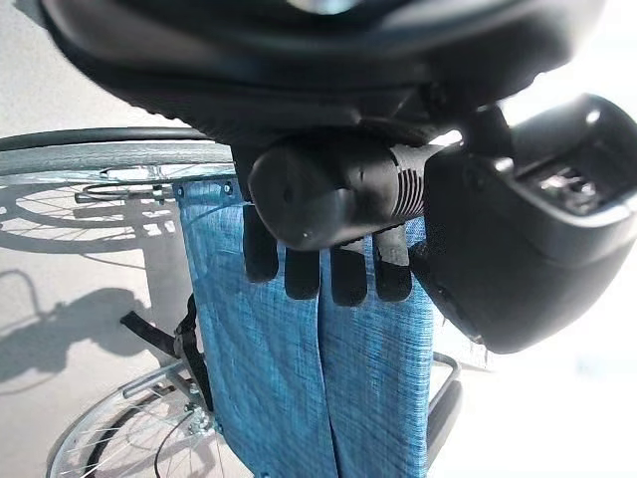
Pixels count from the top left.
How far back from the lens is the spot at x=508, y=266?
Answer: Its depth is about 2.4 inches.
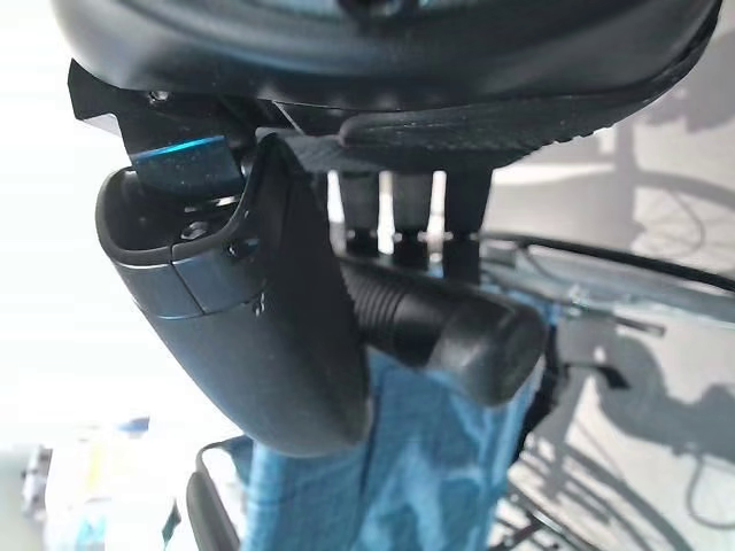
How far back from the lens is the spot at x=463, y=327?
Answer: Its depth is about 3.6 inches.
